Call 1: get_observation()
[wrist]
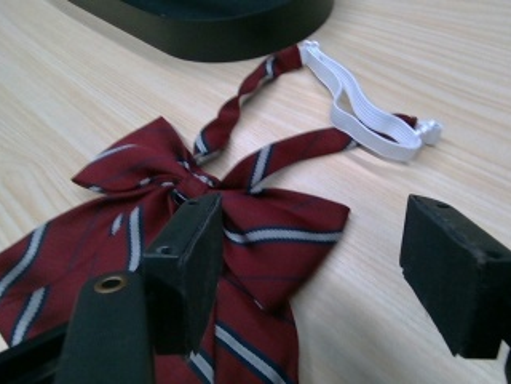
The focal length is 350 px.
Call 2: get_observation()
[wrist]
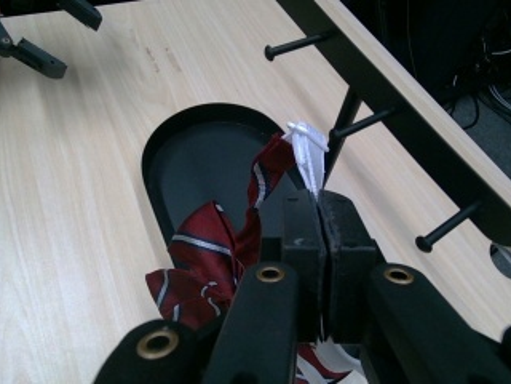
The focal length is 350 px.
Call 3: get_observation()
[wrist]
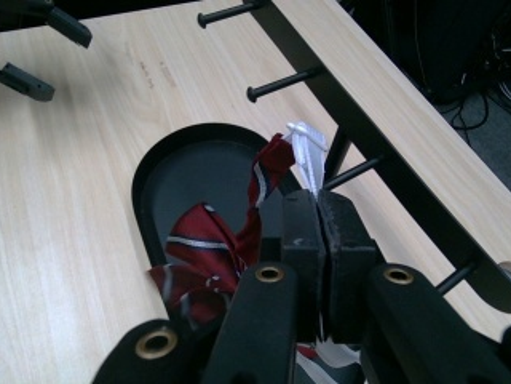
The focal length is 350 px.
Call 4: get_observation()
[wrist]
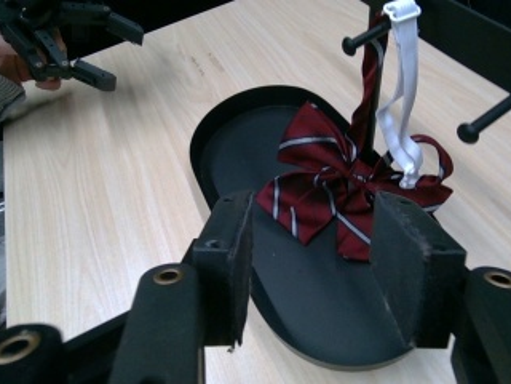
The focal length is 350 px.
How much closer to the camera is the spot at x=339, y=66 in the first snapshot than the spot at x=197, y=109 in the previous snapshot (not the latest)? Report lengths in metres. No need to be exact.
0.23 metres
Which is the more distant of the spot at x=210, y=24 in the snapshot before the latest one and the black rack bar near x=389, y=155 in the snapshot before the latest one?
the spot at x=210, y=24 in the snapshot before the latest one
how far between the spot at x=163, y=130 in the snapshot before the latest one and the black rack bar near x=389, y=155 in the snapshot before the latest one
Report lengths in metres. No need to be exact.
0.30 metres
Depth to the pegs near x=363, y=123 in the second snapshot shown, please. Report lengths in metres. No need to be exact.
0.18 metres
